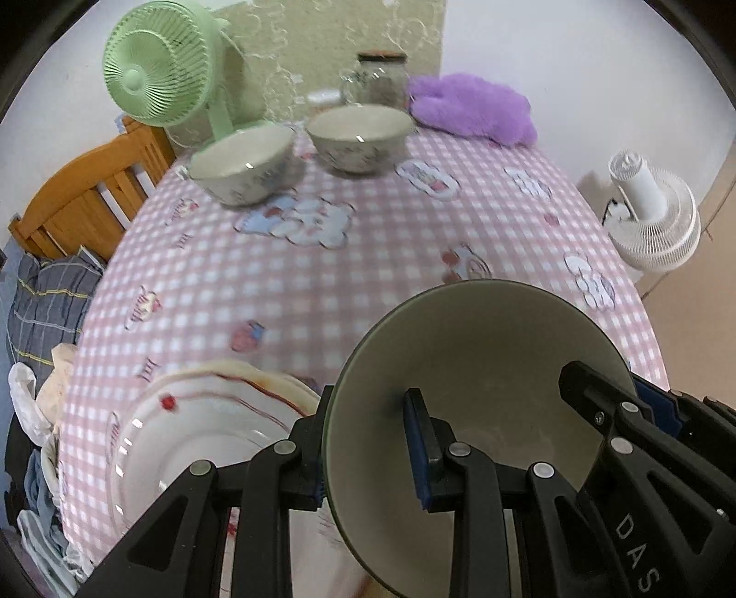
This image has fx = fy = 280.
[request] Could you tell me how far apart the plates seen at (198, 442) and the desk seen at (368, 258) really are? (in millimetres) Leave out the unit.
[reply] 203
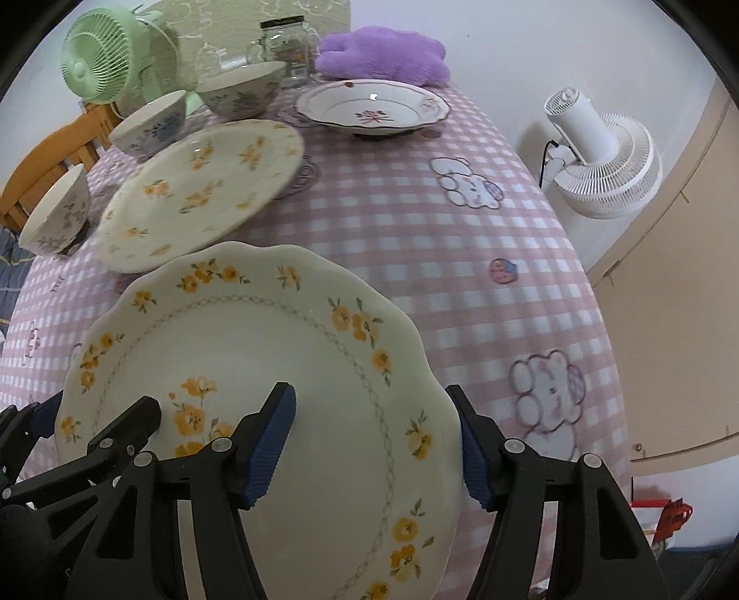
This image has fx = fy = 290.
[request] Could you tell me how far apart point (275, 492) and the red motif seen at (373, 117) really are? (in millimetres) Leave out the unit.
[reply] 364
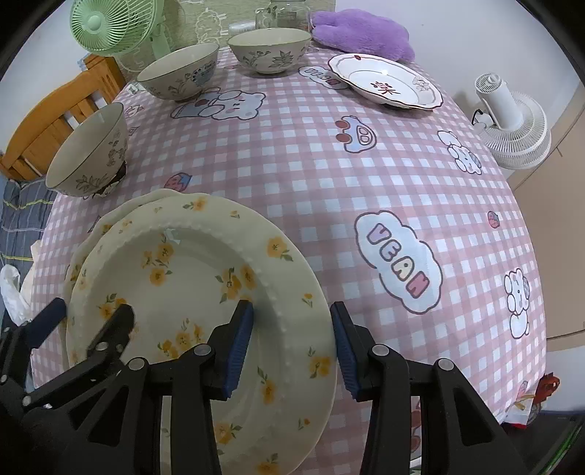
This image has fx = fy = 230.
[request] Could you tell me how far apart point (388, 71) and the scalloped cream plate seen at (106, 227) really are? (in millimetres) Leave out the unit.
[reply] 453
